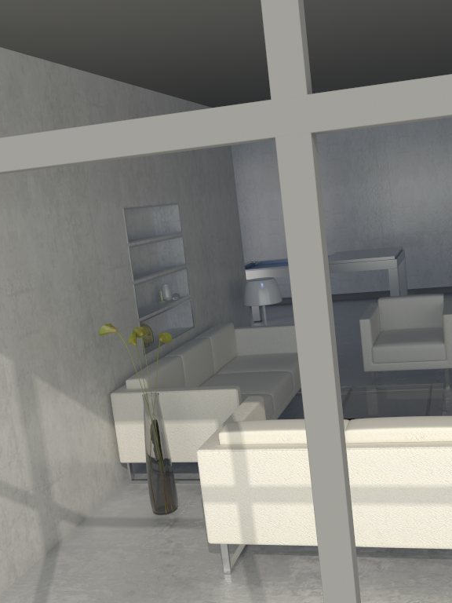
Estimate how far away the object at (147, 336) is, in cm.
494.4
